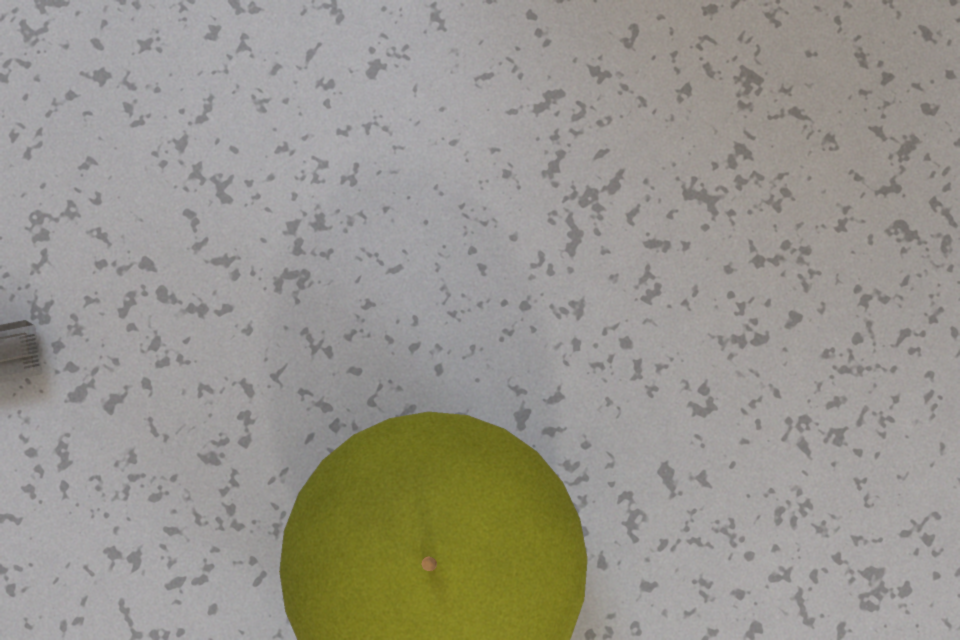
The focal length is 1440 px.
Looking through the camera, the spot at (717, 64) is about 34 centimeters away.
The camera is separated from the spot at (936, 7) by 35 centimeters.
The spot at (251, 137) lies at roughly 34 centimeters from the camera.
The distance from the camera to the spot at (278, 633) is 32 centimeters.
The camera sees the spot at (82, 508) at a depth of 32 centimeters.
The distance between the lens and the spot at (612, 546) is 32 centimeters.
